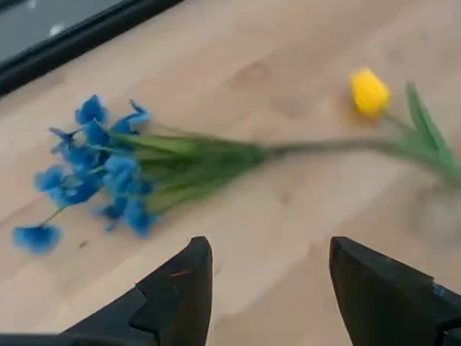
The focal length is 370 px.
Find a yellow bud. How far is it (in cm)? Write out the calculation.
Position in the image: (370, 91)
Endpoints: (351, 77), (384, 109)
Span in the image = √((384 − 351)² + (109 − 77)²) = 46 px
Real span ≈ 4.5 cm
Distance = focal length × real span ÷ span in the image = 370 × 4.5 ÷ 46 = 36.2 cm
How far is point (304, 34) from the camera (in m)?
0.413
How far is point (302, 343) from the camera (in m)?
0.304
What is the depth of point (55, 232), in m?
0.322
